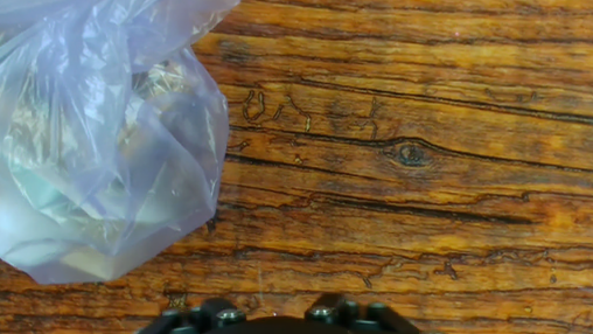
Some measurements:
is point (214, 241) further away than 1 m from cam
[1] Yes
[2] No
[2]
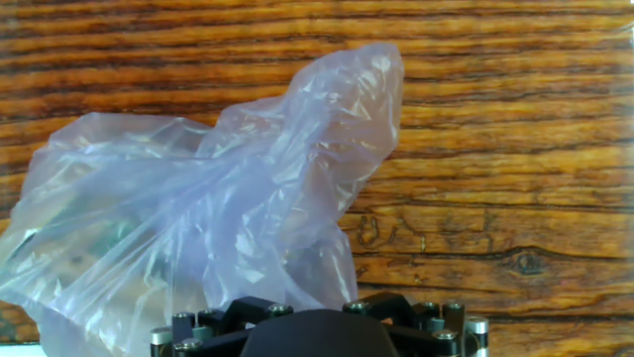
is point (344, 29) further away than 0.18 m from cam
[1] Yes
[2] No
[1]
